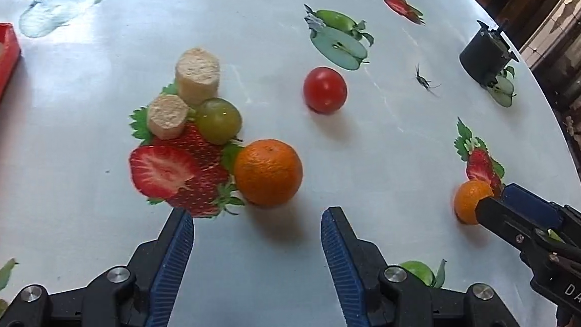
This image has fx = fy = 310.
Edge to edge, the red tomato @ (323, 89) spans 3.1 cm.
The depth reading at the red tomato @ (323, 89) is 20.3 cm.
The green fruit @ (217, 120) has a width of 2.4 cm.
